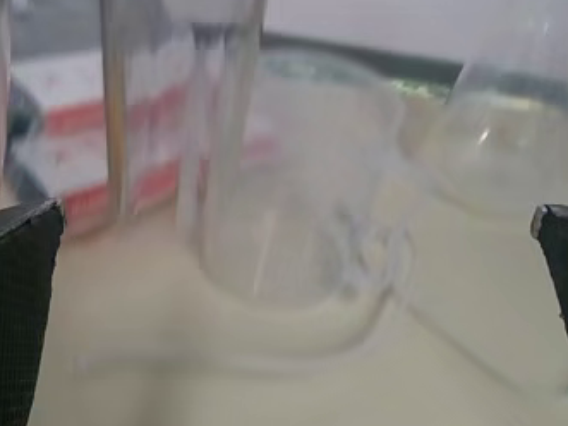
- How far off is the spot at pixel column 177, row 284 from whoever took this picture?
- The depth is 347 millimetres.
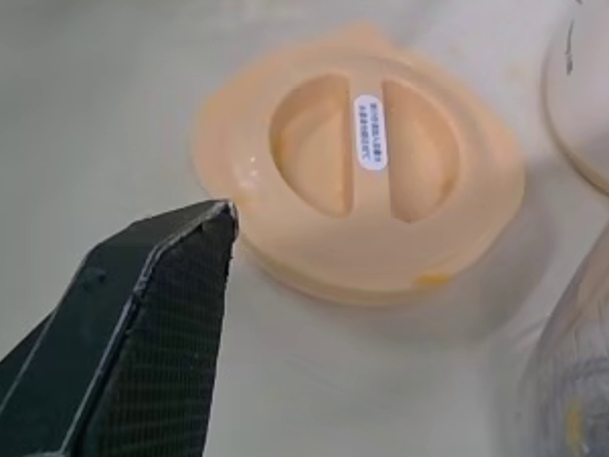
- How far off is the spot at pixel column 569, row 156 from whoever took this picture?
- The depth is 363 millimetres.
